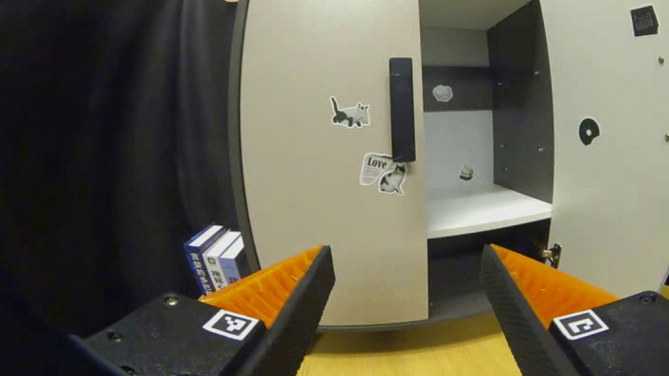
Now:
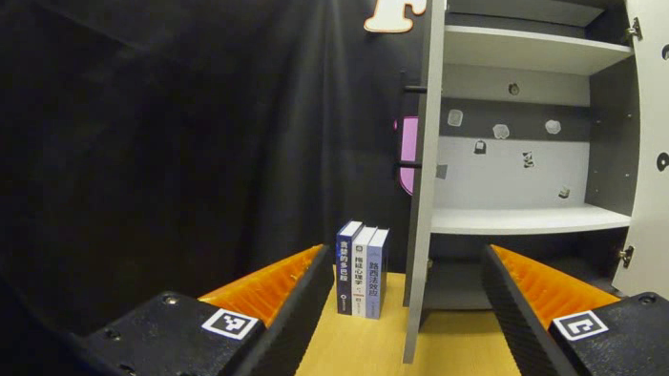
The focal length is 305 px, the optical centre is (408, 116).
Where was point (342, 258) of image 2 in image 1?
[198, 272]
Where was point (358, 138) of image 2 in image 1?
[220, 126]
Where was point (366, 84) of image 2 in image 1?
[224, 62]
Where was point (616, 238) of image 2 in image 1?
[537, 233]
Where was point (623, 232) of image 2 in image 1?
[545, 226]
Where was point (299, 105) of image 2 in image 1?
[150, 93]
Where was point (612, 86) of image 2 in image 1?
[514, 39]
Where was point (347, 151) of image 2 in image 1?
[211, 142]
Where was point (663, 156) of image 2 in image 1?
[588, 123]
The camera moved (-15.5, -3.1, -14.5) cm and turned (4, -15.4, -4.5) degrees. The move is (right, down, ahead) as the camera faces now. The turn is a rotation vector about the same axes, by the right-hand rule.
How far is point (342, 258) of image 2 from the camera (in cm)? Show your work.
In image 1: (198, 272)
Lens distortion: too large to triangulate
Depth ≈ 63.4 cm
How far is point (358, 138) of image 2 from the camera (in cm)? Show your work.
In image 1: (220, 126)
Lens distortion: too large to triangulate
Depth ≈ 101.7 cm
